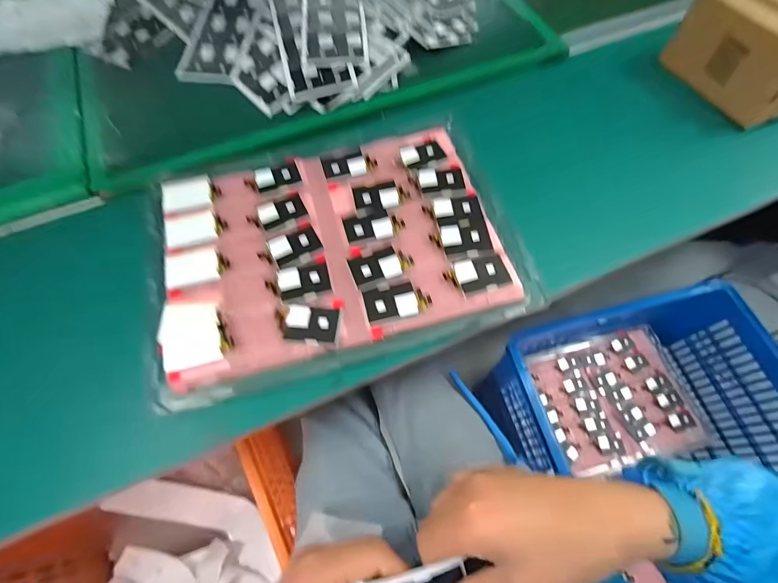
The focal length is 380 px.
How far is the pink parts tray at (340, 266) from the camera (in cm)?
36.6
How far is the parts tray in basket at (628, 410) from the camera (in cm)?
77.9
